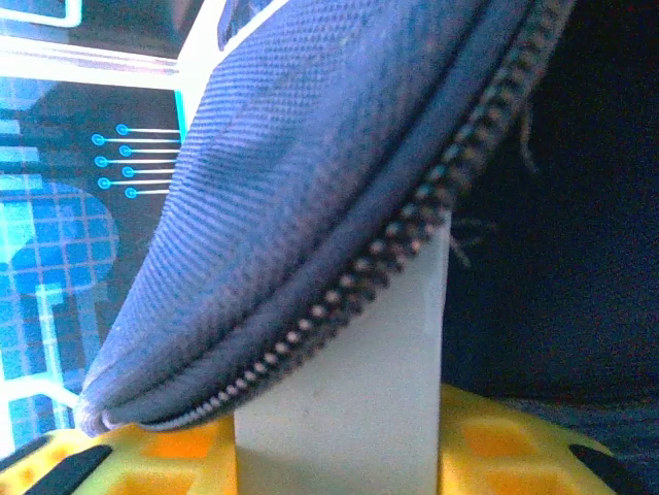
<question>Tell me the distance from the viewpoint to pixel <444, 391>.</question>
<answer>3.3 in.</answer>
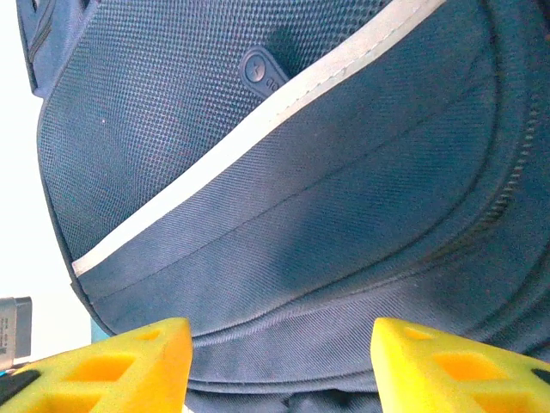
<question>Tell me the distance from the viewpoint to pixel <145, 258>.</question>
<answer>6.4 in.</answer>
